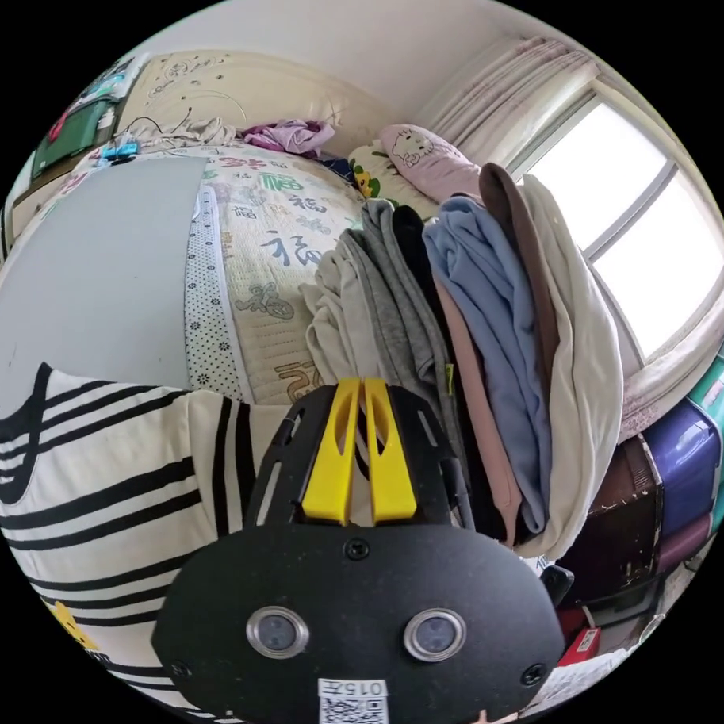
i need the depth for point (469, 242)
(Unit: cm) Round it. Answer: 18
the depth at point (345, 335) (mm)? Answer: 261
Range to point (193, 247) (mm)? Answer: 262
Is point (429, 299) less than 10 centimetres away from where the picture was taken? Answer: No.
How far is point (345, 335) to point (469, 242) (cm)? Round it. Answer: 17
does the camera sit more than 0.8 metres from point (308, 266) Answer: No.
